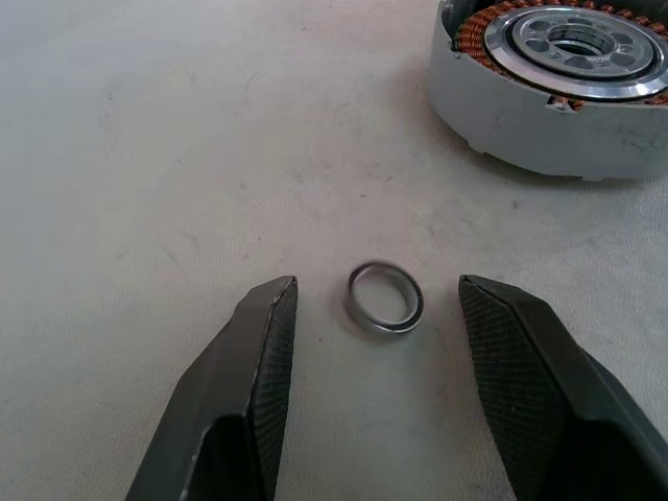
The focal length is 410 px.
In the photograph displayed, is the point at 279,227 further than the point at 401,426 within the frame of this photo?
Yes

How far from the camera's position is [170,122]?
0.495 ft

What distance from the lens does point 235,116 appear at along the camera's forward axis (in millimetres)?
152

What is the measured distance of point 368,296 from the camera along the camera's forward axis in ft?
0.344

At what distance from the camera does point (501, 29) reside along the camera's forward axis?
0.141m

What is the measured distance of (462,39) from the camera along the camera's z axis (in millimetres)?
141

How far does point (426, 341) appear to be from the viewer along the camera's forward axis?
3.82 inches

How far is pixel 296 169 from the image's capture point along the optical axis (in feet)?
0.440

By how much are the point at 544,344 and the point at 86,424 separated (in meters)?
0.095

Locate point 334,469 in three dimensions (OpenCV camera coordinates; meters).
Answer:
(0.000, 0.044, 0.081)

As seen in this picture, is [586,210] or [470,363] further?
[586,210]

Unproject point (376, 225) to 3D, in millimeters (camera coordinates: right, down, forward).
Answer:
(12, -8, 119)

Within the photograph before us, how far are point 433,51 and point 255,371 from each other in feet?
0.399

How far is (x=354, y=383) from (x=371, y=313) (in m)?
0.018

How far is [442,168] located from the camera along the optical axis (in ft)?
0.437

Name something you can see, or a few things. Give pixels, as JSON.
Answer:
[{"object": "small metal ring", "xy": [385, 299]}]

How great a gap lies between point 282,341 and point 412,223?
53 millimetres
